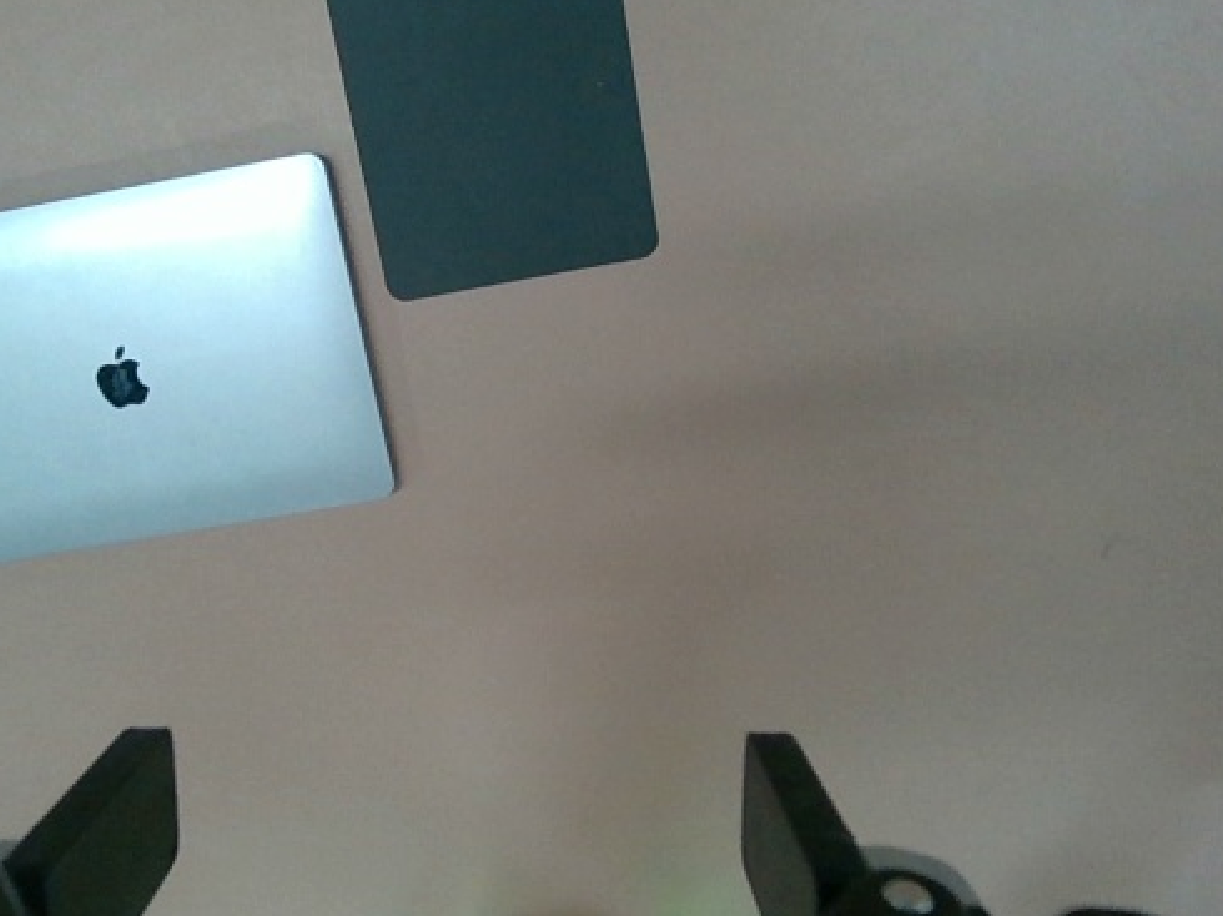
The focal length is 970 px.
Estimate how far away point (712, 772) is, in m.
0.67
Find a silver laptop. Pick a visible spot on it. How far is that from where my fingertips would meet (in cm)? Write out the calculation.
Where the fingertips would meet: at (458, 783), depth ≈ 16.4 cm
Silver laptop: at (131, 363), depth ≈ 58.4 cm
Ahead = object depth − fingertip depth = 58.4 − 16.4 = 42.0 cm
Right of the fingertips ≈ -22.5 cm
Down from the fingertips ≈ -9.5 cm
Total distance = √(ahead² + right² + down²) = √(42.0² + (-22.5)² + (-9.5)²) = 48.6 cm
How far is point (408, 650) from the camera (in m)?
0.64
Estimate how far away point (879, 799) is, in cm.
67.1
